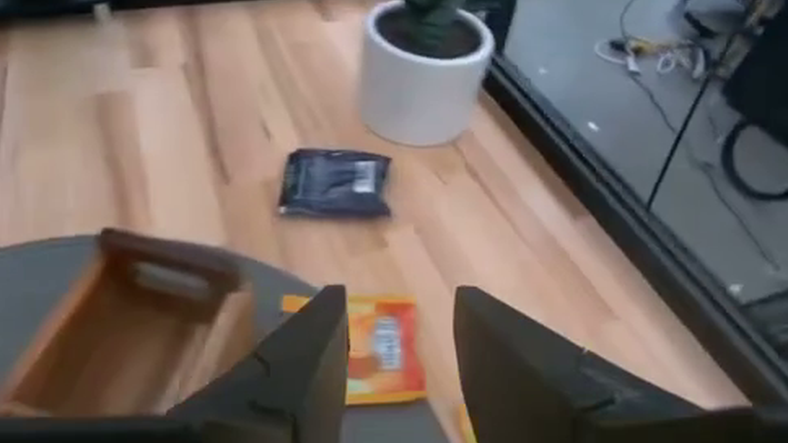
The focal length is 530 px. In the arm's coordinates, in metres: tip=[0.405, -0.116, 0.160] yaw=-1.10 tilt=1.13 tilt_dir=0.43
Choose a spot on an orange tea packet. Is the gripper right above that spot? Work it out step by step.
Orange tea packet: at (385, 370)
Where the gripper would land: below the picture
Error right in the picture ≈ 0.019 m
Error up in the picture ≈ 0.072 m
Picture right, in the arm's axes = (cos(yaw), sin(yaw)) = (cos(-1.10), sin(-1.10)) = (0.454, -0.891)
Picture up, in the arm's axes = (-sin(yaw), cos(yaw)) = (0.891, 0.454)
Move = error right × picture right + error up × picture up = 0.019 × (0.454, -0.891) + 0.072 × (0.891, 0.454) = (0.073, 0.016) m
Target = tip + move = (0.405, -0.116) + (0.073, 0.016) = (0.478, -0.100) m
Distance to move = √(0.073² + 0.016²) = 0.075 m
Lined up (within 0.02 m)? 0.075 ≥ 0.02, so no
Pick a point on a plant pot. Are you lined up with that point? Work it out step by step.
Plant pot: at (417, 90)
Where the gripper would land: below the picture
Error right in the picture ≈ 0.041 m
Error up in the picture ≈ 0.264 m
Picture right, in the arm's axes = (cos(yaw), sin(yaw)) = (cos(-1.10), sin(-1.10)) = (0.454, -0.891)
Picture up, in the arm's axes = (-sin(yaw), cos(yaw)) = (0.891, 0.454)
Move = error right × picture right + error up × picture up = 0.041 × (0.454, -0.891) + 0.264 × (0.891, 0.454) = (0.254, 0.083) m
Target = tip + move = (0.405, -0.116) + (0.254, 0.083) = (0.659, -0.033) m
Distance to move = √(0.254² + 0.083²) = 0.267 m
Lined up (within 0.02 m)? 0.267 ≥ 0.02, so no
